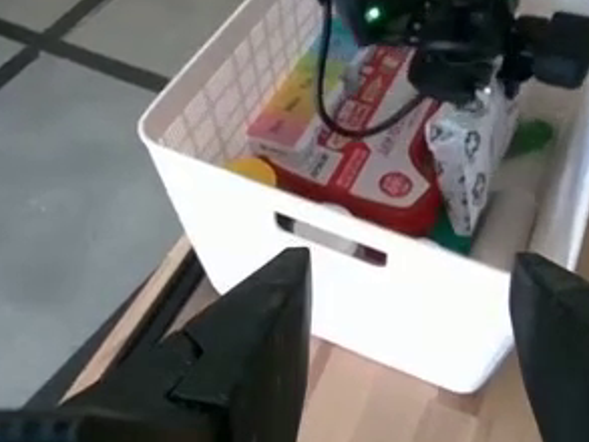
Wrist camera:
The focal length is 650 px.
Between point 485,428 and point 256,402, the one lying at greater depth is point 485,428.
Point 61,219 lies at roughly 67.4 in from the camera.
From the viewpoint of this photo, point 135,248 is 64.9 in away.
